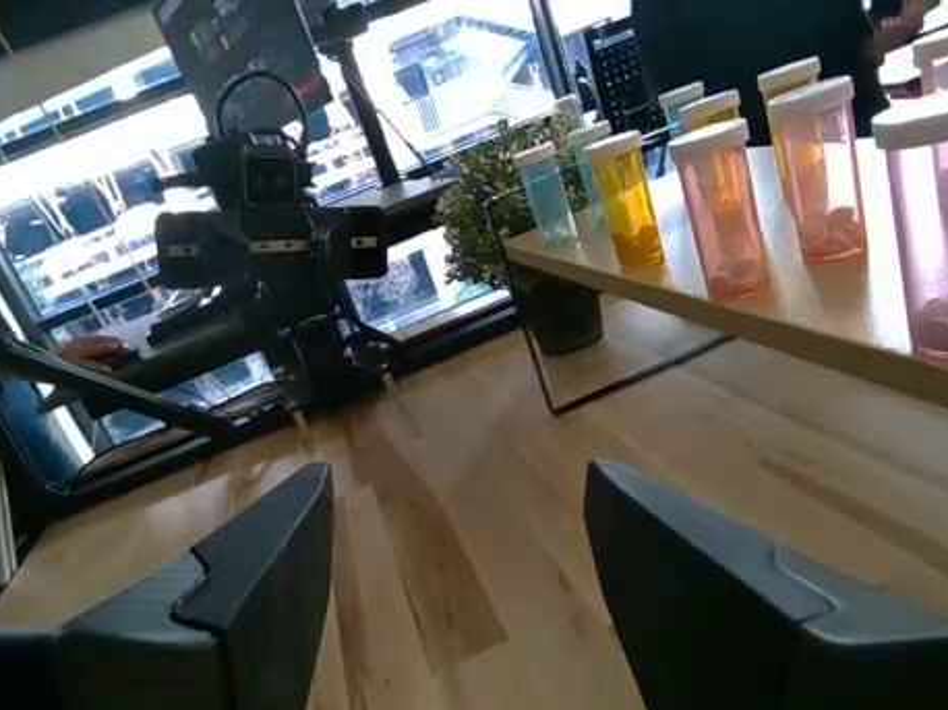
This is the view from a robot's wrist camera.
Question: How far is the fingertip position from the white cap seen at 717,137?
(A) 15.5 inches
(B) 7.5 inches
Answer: B

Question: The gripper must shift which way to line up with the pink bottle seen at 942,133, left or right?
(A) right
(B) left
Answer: A

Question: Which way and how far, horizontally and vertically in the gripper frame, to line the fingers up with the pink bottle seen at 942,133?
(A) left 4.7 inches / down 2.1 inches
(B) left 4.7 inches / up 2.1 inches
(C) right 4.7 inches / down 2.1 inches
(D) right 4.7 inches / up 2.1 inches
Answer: D

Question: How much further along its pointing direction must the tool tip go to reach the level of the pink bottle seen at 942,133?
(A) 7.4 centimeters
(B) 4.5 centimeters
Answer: A

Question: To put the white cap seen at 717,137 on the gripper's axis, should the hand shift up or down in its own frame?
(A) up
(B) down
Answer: A

